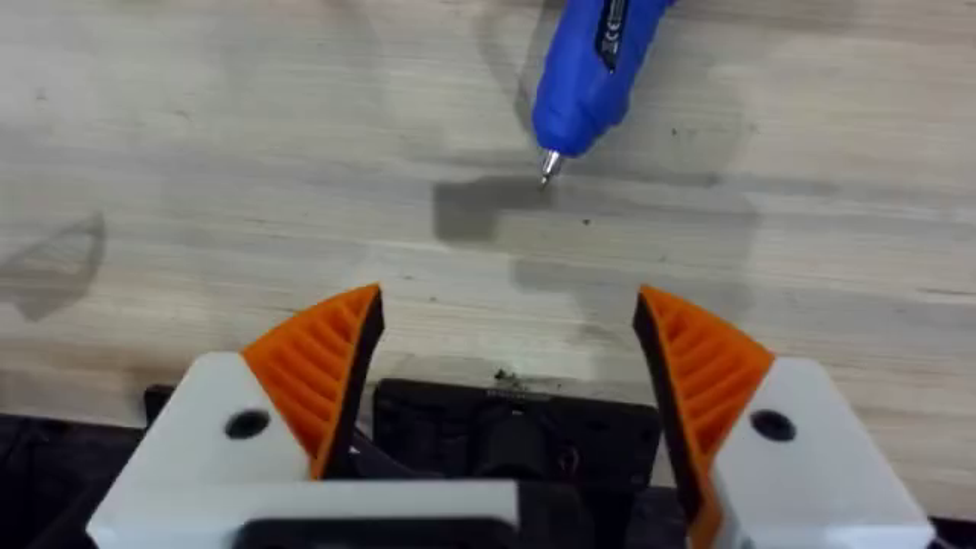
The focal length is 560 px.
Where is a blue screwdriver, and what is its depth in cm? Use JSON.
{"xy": [592, 69], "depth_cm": 27.0}
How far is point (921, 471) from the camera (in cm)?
40.4
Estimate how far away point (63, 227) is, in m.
0.366
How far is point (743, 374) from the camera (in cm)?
13.0
